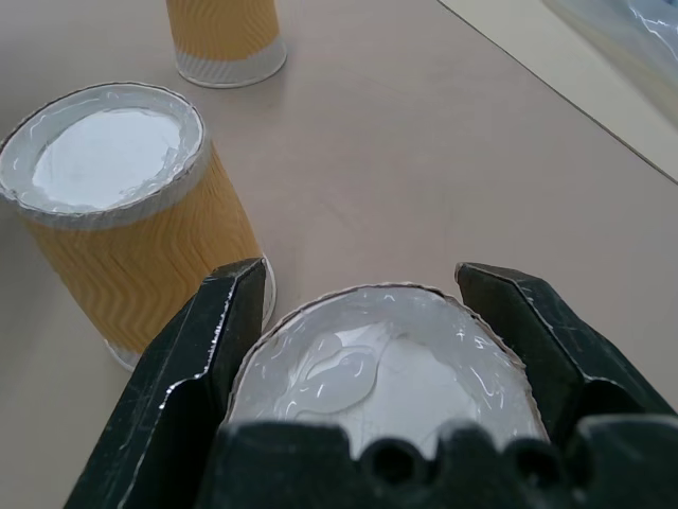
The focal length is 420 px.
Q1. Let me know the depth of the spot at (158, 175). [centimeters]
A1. 10.8

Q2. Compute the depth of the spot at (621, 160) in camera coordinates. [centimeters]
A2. 24.9

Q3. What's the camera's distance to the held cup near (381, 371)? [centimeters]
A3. 7.4

